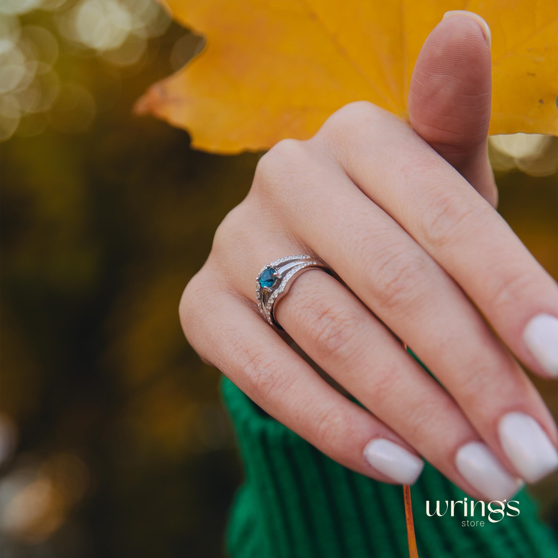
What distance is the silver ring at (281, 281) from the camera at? roughly 5.6 inches
